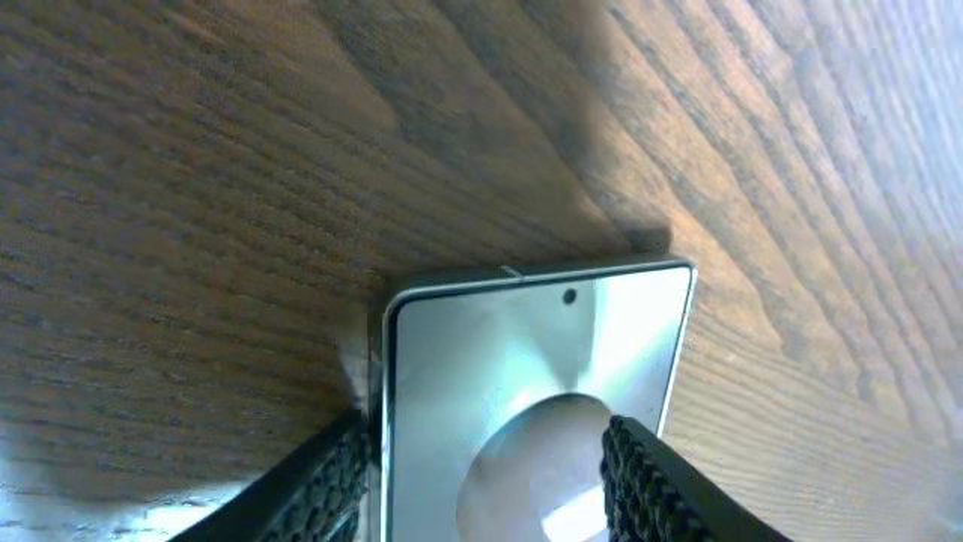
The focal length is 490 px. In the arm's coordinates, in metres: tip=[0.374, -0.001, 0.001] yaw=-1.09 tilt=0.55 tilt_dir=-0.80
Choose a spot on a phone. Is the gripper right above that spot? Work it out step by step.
Phone: pixel (527, 339)
Where the gripper would land: (465, 428)
Gap right in the image ≈ 0.014 m
Gap up in the image ≈ 0.018 m
Image right, in the arm's axes = (cos(yaw), sin(yaw)) = (cos(-1.09), sin(-1.09)) = (0.462, -0.887)
Image up, in the arm's axes = (-sin(yaw), cos(yaw)) = (0.887, 0.462)
Move = gap right × image right + gap up × image up = 0.014 × (0.462, -0.887) + 0.018 × (0.887, 0.462) = (0.022, -0.004) m
Goal = tip + move = (0.374, -0.001) + (0.022, -0.004) = (0.396, -0.005) m
Length of the move = √(0.022² + (-0.004)²) = 0.022 m
Lined up (within 0.02 m)? 0.022 ≥ 0.02, so no
